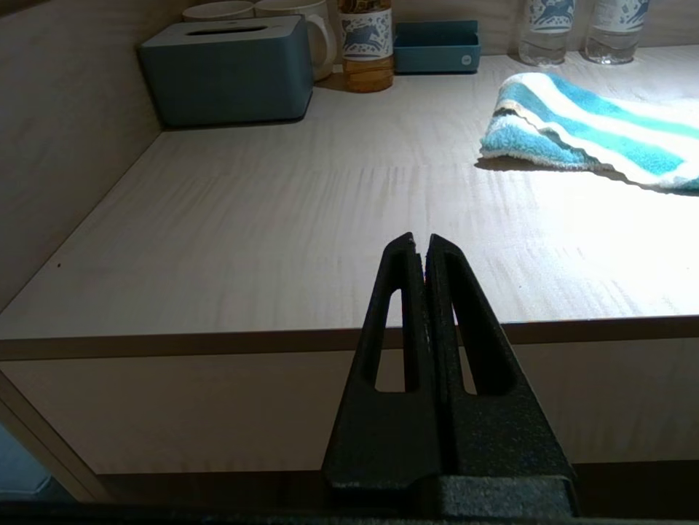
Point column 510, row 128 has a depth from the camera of 41.1 centimetres.
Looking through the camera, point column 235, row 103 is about 52.7 centimetres away.
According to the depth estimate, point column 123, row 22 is 48.1 centimetres from the camera.
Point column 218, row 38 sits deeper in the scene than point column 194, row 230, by 11.3 centimetres.
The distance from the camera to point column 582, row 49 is 65.7 centimetres.
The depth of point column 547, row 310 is 27.9 centimetres.
